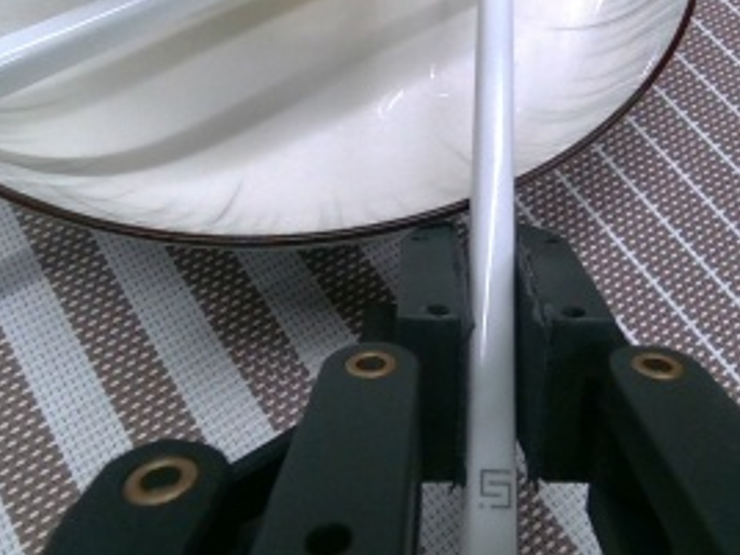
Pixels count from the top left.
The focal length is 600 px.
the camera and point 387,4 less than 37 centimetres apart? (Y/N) Y
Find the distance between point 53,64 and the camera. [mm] I'd say 115 millimetres.
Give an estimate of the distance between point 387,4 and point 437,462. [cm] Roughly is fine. 11 centimetres or so.
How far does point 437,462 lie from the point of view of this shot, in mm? That's 81 millimetres.
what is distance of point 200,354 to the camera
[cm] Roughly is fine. Estimated at 12 centimetres.
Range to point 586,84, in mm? Its depth is about 124 millimetres.
